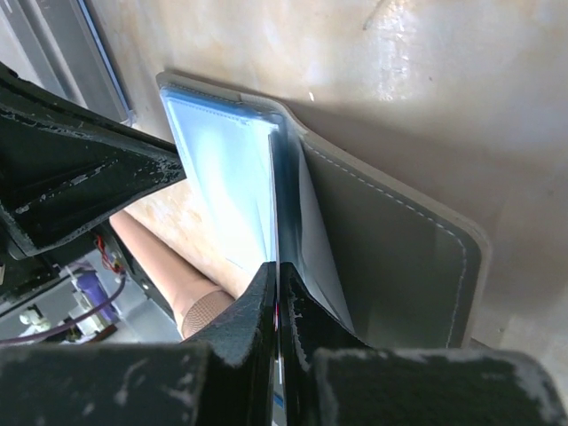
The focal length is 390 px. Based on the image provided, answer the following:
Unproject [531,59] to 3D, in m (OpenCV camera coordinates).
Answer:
(0.047, -0.029, 0.071)

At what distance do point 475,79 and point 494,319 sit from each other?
6.9 centimetres

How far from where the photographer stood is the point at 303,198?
13.3 cm

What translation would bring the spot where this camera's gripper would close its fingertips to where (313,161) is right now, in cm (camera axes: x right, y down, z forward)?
(1.1, -3.8, -2.4)

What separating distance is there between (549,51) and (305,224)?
8.6 centimetres

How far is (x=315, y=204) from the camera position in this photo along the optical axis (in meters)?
0.133

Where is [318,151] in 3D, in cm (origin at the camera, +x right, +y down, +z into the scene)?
(1.1, -1.9, 12.1)

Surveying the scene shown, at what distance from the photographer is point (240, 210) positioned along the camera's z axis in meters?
0.175

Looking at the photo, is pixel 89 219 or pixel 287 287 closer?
pixel 287 287

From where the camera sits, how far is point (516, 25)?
7.0 cm

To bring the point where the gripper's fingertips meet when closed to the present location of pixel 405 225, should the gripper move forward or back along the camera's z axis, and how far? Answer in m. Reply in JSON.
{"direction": "back", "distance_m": 0.038}

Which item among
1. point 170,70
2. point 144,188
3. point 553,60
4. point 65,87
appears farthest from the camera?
point 65,87

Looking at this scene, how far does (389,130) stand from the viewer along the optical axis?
103 mm

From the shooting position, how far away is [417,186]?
4.16 inches

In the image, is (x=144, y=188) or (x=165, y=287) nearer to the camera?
(x=144, y=188)

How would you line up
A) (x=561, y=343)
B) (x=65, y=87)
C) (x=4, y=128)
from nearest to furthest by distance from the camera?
(x=561, y=343) < (x=4, y=128) < (x=65, y=87)

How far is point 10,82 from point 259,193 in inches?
4.27

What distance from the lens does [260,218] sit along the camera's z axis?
166 mm

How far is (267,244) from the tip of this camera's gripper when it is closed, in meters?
0.025

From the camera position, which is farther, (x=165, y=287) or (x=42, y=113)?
(x=165, y=287)

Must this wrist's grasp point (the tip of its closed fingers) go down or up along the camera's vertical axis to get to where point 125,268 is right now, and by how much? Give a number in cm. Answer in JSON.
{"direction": "down", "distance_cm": 5.3}

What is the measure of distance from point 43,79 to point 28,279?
0.254 m

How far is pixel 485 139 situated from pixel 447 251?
3.3 cm

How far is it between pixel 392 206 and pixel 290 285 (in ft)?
0.123

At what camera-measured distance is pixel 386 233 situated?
0.117 meters

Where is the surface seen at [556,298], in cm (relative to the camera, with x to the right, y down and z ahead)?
(6.7, 2.1, 9.2)

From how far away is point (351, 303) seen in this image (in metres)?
0.149
